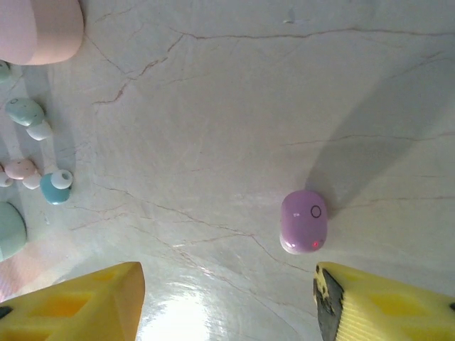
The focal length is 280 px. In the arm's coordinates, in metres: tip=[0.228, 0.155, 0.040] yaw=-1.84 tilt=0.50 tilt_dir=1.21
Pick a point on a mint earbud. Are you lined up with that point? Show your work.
Mint earbud: at (27, 114)
Going straight down, the gripper lands at: (265, 226)
Error right in the picture ≈ -0.142 m
Error up in the picture ≈ 0.039 m
Picture right, in the arm's axes = (cos(yaw), sin(yaw)) = (cos(-1.84), sin(-1.84)) = (-0.266, -0.964)
Picture up, in the arm's axes = (-sin(yaw), cos(yaw)) = (0.964, -0.266)
Move = error right × picture right + error up × picture up = -0.142 × (-0.266, -0.964) + 0.039 × (0.964, -0.266) = (0.075, 0.127) m
New position = tip + move = (0.228, 0.155) + (0.075, 0.127) = (0.303, 0.282) m
Distance to move = √(0.075² + 0.127²) = 0.147 m
Lined up (within 0.02 m)? 0.147 ≥ 0.02, so no
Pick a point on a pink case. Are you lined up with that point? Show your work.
Pink case: at (35, 28)
Going straight down, the gripper lands at: (265, 226)
Error right in the picture ≈ -0.086 m
Error up in the picture ≈ 0.079 m
Picture right, in the arm's axes = (cos(yaw), sin(yaw)) = (cos(-1.84), sin(-1.84)) = (-0.266, -0.964)
Picture up, in the arm's axes = (-sin(yaw), cos(yaw)) = (0.964, -0.266)
Move = error right × picture right + error up × picture up = -0.086 × (-0.266, -0.964) + 0.079 × (0.964, -0.266) = (0.099, 0.062) m
New position = tip + move = (0.228, 0.155) + (0.099, 0.062) = (0.327, 0.217) m
Distance to move = √(0.099² + 0.062²) = 0.117 m
Lined up (within 0.02 m)? 0.117 ≥ 0.02, so no
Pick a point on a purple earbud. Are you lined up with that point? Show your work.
Purple earbud: at (304, 222)
Going straight down, the gripper lands at: (265, 226)
Error right in the picture ≈ 0.019 m
Error up in the picture ≈ 0.017 m
Picture right, in the arm's axes = (cos(yaw), sin(yaw)) = (cos(-1.84), sin(-1.84)) = (-0.266, -0.964)
Picture up, in the arm's axes = (-sin(yaw), cos(yaw)) = (0.964, -0.266)
Move = error right × picture right + error up × picture up = 0.019 × (-0.266, -0.964) + 0.017 × (0.964, -0.266) = (0.011, -0.023) m
New position = tip + move = (0.228, 0.155) + (0.011, -0.023) = (0.239, 0.132) m
Distance to move = √(0.011² + (-0.023)²) = 0.025 m
Lined up (within 0.02 m)? 0.025 ≥ 0.02, so no
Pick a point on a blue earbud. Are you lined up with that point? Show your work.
Blue earbud: at (55, 186)
Going straight down, the gripper lands at: (265, 226)
Error right in the picture ≈ -0.136 m
Error up in the picture ≈ -0.007 m, after correcting for the viewing angle (in raw pixels, the point is above the landing spot)
Picture right, in the arm's axes = (cos(yaw), sin(yaw)) = (cos(-1.84), sin(-1.84)) = (-0.266, -0.964)
Picture up, in the arm's axes = (-sin(yaw), cos(yaw)) = (0.964, -0.266)
Move = error right × picture right + error up × picture up = -0.136 × (-0.266, -0.964) + (-0.007) × (0.964, -0.266) = (0.029, 0.133) m
New position = tip + move = (0.228, 0.155) + (0.029, 0.133) = (0.257, 0.288) m
Distance to move = √(0.029² + 0.133²) = 0.136 m
Lined up (within 0.02 m)? 0.136 ≥ 0.02, so no
